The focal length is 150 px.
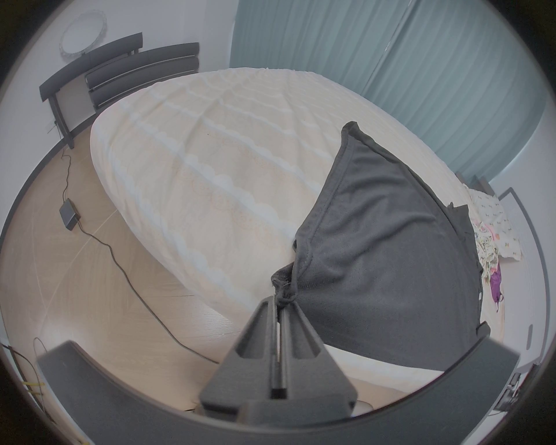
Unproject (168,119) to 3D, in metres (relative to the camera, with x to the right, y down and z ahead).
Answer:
(-0.186, -0.175, 0.189)

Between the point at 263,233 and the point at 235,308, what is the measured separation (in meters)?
0.074

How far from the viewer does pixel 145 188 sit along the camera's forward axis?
0.137 m

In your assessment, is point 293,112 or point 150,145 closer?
point 150,145

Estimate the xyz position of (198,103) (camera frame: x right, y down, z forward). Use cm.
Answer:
(-15.9, -24.1, 23.3)

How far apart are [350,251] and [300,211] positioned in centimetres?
6.5

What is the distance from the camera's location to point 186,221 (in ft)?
0.428

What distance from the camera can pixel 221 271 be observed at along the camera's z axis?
0.122 metres

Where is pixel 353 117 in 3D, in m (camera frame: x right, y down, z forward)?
(0.248, -0.341, 0.396)

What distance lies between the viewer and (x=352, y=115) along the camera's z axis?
40.9cm

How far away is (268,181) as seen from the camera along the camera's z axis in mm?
168

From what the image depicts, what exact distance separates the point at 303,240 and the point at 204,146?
17.0cm

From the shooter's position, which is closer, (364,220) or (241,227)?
(241,227)

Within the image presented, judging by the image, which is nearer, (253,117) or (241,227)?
(241,227)

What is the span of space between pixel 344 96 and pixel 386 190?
2.291 feet

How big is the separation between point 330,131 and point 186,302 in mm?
640

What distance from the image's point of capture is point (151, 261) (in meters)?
0.452

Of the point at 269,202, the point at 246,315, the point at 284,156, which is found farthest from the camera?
the point at 284,156

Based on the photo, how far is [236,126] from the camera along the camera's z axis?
0.209m

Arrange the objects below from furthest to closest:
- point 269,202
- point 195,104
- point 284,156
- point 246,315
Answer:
point 195,104
point 284,156
point 269,202
point 246,315

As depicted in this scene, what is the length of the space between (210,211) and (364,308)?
170mm

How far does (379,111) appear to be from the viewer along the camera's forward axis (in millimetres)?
680

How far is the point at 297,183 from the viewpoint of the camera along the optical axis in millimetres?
178
